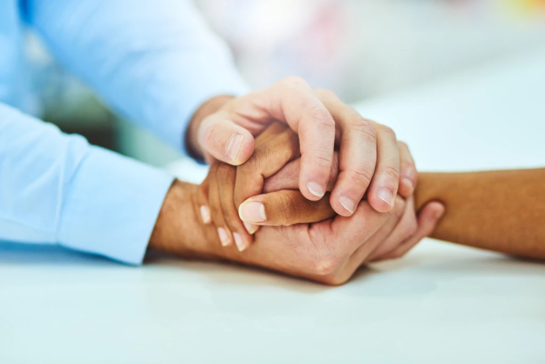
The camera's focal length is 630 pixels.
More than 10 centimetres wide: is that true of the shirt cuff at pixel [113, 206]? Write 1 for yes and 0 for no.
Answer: 0
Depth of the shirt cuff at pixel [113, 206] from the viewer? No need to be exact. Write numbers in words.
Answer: fifty-one centimetres
